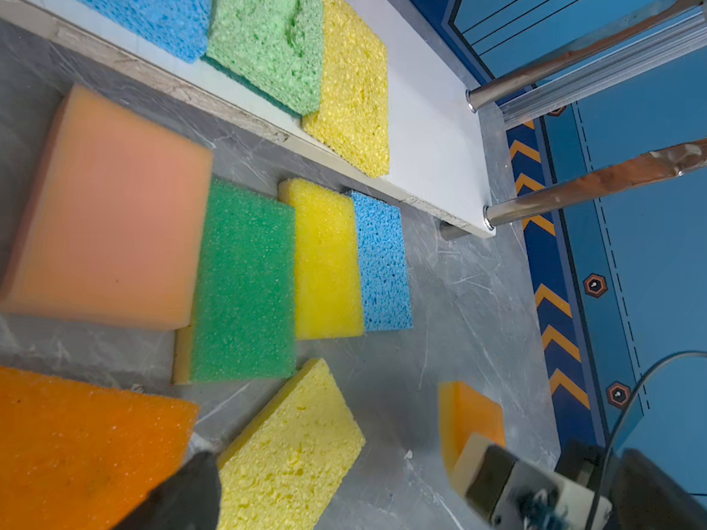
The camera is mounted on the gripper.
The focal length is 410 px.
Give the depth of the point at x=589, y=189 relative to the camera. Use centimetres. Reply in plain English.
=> The z-distance from the camera to the point at x=589, y=189 is 40.7 centimetres.
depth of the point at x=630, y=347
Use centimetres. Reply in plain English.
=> The depth of the point at x=630, y=347 is 70.0 centimetres.
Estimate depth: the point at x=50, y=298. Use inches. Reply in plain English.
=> The camera is separated from the point at x=50, y=298 by 7.7 inches.
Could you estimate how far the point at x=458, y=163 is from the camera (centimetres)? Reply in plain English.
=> Seen from the camera, the point at x=458, y=163 lies at a depth of 45.3 centimetres.
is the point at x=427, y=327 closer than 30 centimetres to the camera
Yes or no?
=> No.
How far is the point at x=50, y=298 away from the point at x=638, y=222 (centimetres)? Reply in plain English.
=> Between the point at x=50, y=298 and the point at x=638, y=222, the distance is 86.2 centimetres.
